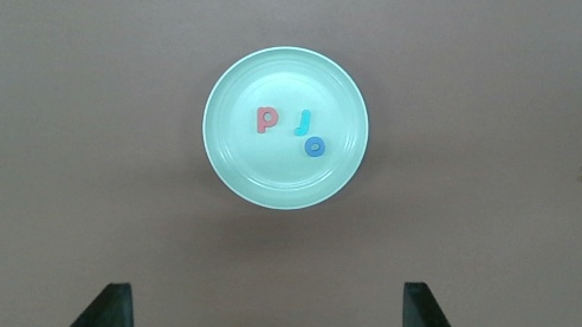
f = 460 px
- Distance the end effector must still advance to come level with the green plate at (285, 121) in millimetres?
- 404mm
